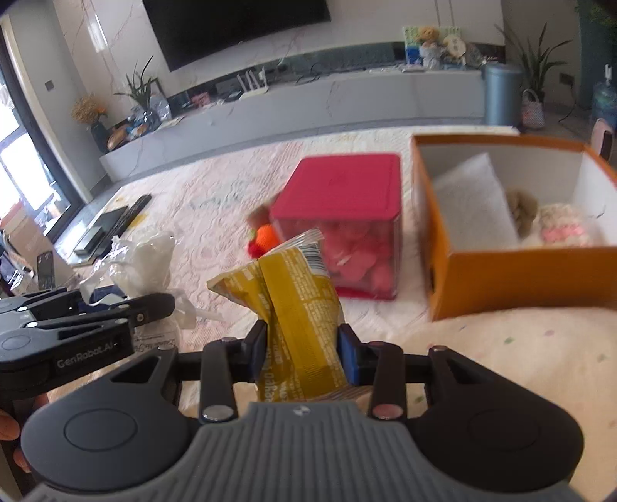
### Which object has the greater depth, the point at (220, 240) or the point at (439, 246)?
the point at (220, 240)

### Estimate how far from the lens the point at (136, 53) is. Answer in centimetres.
152.2 cm

### Would you say the point at (170, 67) or the point at (444, 216) is farther from the camera?
the point at (170, 67)

### Which one is deeper in the image, the point at (469, 229) or the point at (548, 269)?
the point at (469, 229)

